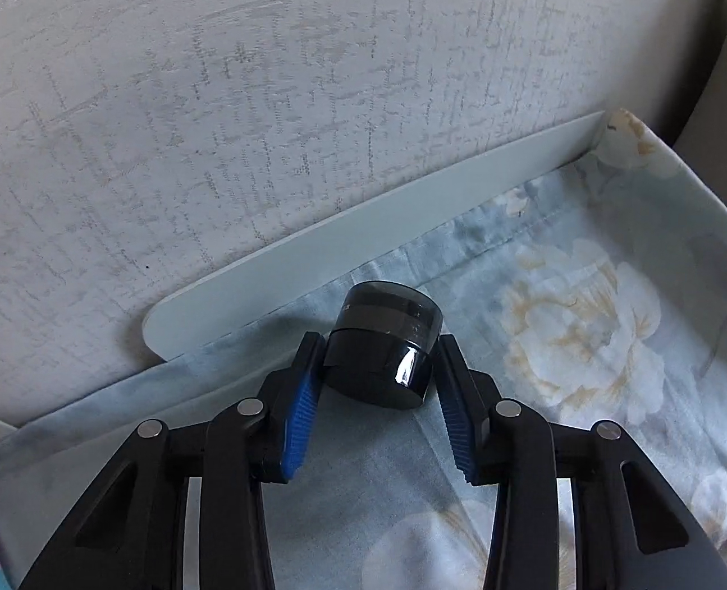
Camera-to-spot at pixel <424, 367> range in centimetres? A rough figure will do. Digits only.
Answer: 11
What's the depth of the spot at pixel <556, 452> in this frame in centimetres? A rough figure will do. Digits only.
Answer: 7
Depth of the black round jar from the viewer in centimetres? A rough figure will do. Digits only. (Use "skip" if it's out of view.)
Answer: 10
